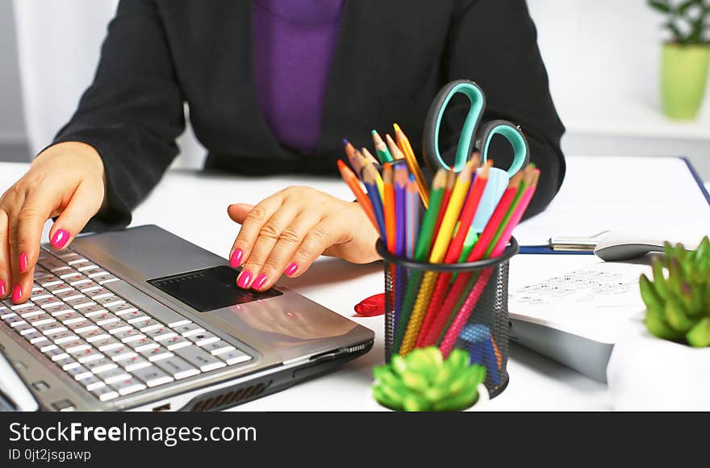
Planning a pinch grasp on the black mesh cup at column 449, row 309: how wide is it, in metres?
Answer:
0.091 metres
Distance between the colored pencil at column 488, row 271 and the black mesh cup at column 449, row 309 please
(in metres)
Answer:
0.038 metres
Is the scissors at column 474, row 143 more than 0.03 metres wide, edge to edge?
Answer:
yes
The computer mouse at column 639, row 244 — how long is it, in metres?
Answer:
0.096 metres
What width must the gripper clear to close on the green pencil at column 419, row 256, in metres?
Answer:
0.008 metres
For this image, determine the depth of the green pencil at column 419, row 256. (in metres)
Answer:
0.883 metres
